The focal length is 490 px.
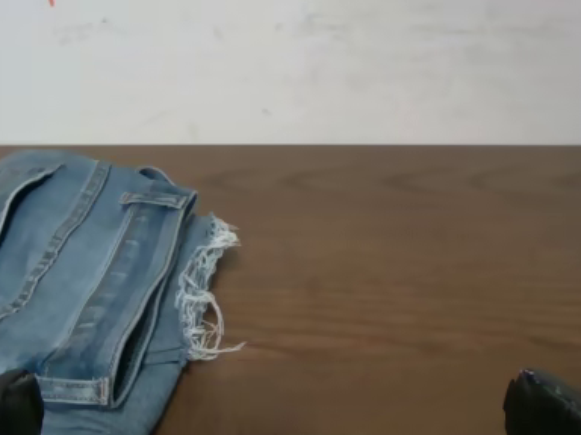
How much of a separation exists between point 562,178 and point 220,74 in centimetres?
40.4

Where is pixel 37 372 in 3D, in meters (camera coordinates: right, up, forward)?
(-0.127, -0.078, 0.241)

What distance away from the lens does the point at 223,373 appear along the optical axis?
0.999 feet

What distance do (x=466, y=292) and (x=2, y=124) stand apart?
54.0 cm

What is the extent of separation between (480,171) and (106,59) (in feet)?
1.444

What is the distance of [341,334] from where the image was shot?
0.338 meters

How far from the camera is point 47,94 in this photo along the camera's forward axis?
1.829ft

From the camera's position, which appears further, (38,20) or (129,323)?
(38,20)

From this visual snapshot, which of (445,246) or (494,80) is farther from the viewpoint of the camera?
(494,80)

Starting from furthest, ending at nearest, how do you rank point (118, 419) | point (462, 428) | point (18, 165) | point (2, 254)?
1. point (18, 165)
2. point (2, 254)
3. point (462, 428)
4. point (118, 419)

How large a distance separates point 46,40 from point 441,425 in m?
0.532

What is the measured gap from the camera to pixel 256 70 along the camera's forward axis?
562 millimetres

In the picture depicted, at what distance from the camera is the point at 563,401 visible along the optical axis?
0.263 feet

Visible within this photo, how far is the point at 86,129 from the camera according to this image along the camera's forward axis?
1.908 ft

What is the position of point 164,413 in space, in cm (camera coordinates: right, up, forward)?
(-7.3, -11.3, 27.9)

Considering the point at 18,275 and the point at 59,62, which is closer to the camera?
the point at 18,275

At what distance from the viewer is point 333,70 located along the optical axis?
0.569 m

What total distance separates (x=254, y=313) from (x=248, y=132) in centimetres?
30.2

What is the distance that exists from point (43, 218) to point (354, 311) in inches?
8.96

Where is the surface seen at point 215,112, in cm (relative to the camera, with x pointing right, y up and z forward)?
(-8.9, 12.5, 58.3)

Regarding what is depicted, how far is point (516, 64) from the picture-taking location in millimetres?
581

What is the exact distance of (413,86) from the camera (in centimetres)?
58.6

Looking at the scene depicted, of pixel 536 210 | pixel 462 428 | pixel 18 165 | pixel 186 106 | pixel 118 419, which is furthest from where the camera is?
pixel 186 106
